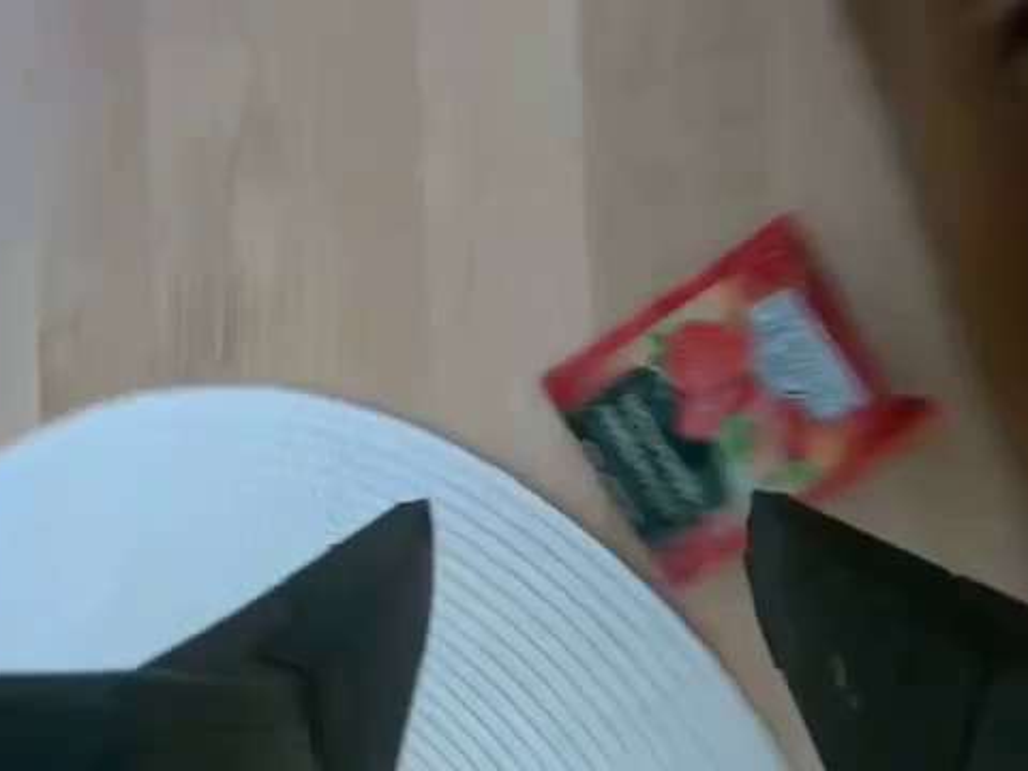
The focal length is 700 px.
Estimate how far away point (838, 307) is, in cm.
17.3
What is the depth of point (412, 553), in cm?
8.8
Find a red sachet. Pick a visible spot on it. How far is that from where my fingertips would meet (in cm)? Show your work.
Where the fingertips would meet: pixel (584, 514), depth ≈ 11.0 cm
Red sachet: pixel (739, 420), depth ≈ 17.7 cm
Ahead = object depth - fingertip depth = 17.7 - 11.0 = 6.7 cm
Right of the fingertips ≈ 4.6 cm
Down from the fingertips ≈ -1.2 cm
Distance = √(ahead² + right² + down²) = √(6.7² + 4.6² + (-1.2)²) = 8.2 cm
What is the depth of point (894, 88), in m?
0.17
